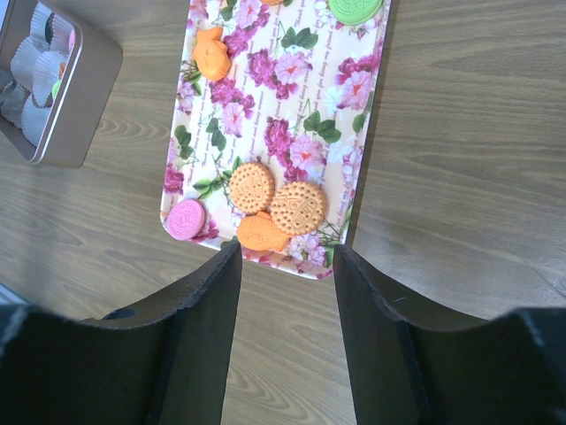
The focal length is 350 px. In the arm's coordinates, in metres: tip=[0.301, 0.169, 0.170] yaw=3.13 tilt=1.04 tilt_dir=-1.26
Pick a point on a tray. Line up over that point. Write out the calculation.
Tray: at (289, 110)
Spot straight below the gripper: (376, 247)
Gap right in the image ≈ -0.072 m
Gap up in the image ≈ 0.124 m
Image right, in the arm's axes = (cos(yaw), sin(yaw)) = (cos(3.13), sin(3.13)) = (-1.000, 0.012)
Image up, in the arm's axes = (-sin(yaw), cos(yaw)) = (-0.012, -1.000)
Move = gap right × image right + gap up × image up = -0.072 × (-1.000, 0.012) + 0.124 × (-0.012, -1.000) = (0.071, -0.125) m
Goal = tip + move = (0.301, 0.169) + (0.071, -0.125) = (0.372, 0.044) m
Length of the move = √(0.071² + (-0.125)²) = 0.144 m
Lined up to begin with (within 0.02 m)? 0.144 ≥ 0.02, so no
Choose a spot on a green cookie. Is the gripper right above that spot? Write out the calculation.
Green cookie: at (347, 13)
Spot straight below the gripper: (376, 247)
Gap right in the image ≈ -0.013 m
Gap up in the image ≈ 0.191 m
Image right, in the arm's axes = (cos(yaw), sin(yaw)) = (cos(3.13), sin(3.13)) = (-1.000, 0.012)
Image up, in the arm's axes = (-sin(yaw), cos(yaw)) = (-0.012, -1.000)
Move = gap right × image right + gap up × image up = -0.013 × (-1.000, 0.012) + 0.191 × (-0.012, -1.000) = (0.011, -0.191) m
Goal = tip + move = (0.301, 0.169) + (0.011, -0.191) = (0.312, -0.022) m
Length of the move = √(0.011² + (-0.191)²) = 0.191 m
Lined up (within 0.02 m)? 0.191 ≥ 0.02, so no
